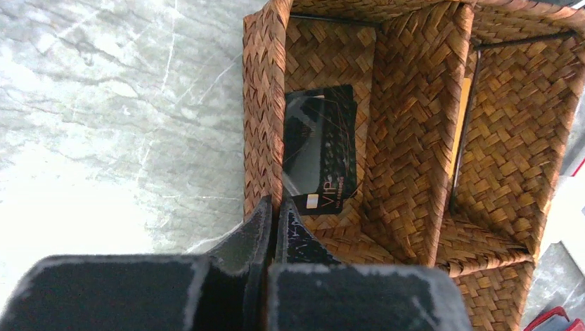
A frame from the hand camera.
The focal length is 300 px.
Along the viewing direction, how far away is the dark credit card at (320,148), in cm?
21.3 centimeters
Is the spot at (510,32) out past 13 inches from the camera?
no
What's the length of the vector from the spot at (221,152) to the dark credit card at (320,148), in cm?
6.8 centimeters
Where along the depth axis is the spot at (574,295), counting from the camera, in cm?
38.9 centimeters
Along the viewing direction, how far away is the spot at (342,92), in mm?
212 millimeters
